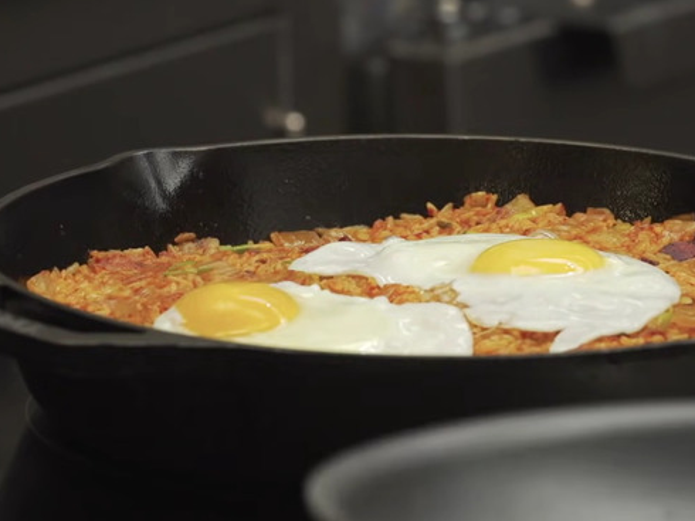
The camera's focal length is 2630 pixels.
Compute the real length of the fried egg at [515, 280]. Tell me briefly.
Roughly 13.0 centimeters.
